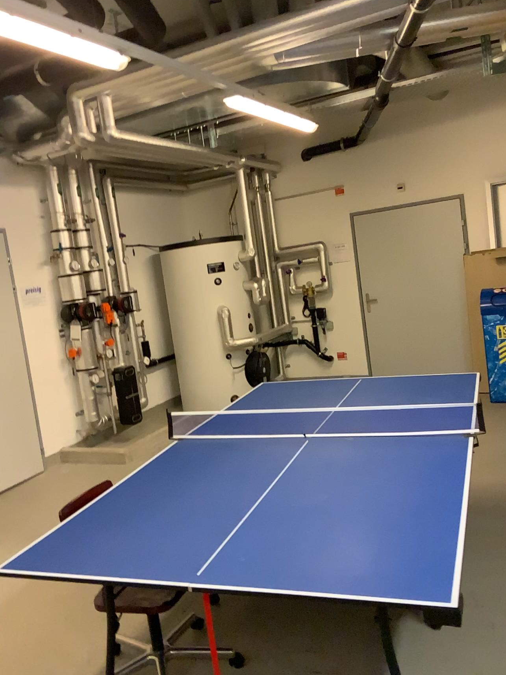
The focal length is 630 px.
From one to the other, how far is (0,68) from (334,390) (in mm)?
2858

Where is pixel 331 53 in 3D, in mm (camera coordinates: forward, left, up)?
(4254, -541, 1950)

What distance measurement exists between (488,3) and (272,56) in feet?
4.48

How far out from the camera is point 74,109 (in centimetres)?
453

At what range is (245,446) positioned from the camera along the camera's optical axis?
120 inches

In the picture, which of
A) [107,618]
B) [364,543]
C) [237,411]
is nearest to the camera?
[364,543]

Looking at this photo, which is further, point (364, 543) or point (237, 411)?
point (237, 411)

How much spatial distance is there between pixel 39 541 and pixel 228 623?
1.06m

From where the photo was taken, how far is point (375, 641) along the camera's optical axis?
2697mm

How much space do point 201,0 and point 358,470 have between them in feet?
11.9

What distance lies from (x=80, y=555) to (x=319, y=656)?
3.82 ft

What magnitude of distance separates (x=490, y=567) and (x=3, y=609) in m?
2.51

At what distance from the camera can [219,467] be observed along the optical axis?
9.33 ft

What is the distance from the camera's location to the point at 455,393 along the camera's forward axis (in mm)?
3628

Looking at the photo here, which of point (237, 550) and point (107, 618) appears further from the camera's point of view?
point (107, 618)

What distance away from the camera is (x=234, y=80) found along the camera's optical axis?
436 cm

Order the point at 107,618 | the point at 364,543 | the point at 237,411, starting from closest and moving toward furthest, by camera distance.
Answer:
the point at 364,543, the point at 107,618, the point at 237,411

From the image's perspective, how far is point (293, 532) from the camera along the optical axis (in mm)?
2109

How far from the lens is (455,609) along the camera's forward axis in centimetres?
170

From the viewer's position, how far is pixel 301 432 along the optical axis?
123 inches

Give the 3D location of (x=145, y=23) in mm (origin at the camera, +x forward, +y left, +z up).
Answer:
(4429, 774, 2255)

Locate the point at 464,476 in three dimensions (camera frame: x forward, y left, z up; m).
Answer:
(2.42, -0.80, -0.53)
